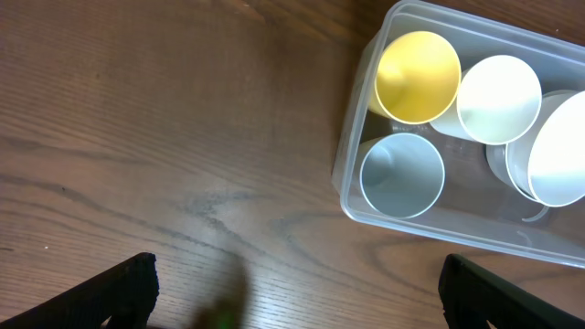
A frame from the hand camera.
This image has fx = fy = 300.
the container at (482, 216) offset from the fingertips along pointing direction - 22.9 centimeters
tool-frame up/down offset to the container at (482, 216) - down: 14.5 centimeters
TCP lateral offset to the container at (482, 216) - right: 23.2 centimeters
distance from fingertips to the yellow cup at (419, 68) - 26.3 centimeters
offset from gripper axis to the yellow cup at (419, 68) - right: 12.2 centimeters, then up: 2.9 centimeters
